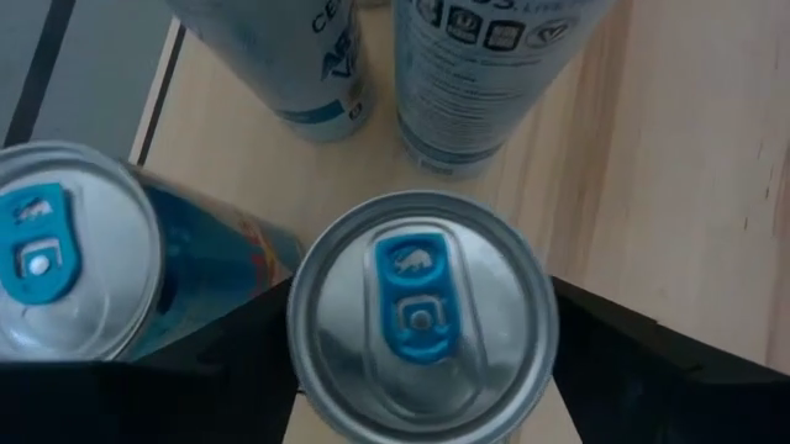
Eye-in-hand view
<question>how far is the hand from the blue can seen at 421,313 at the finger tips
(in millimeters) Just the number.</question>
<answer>35</answer>
